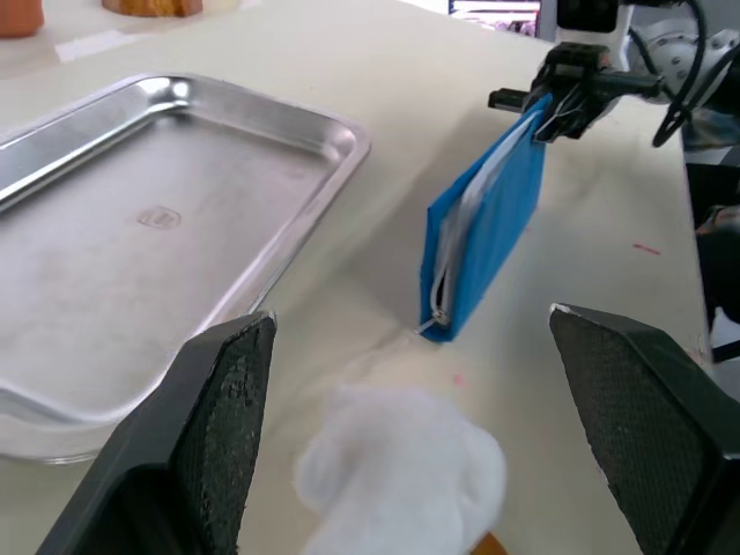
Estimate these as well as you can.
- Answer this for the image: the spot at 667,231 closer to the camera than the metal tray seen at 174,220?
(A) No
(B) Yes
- A
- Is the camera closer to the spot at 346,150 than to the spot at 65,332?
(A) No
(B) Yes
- A
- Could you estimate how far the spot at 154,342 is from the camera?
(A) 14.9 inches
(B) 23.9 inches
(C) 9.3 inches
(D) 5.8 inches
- C
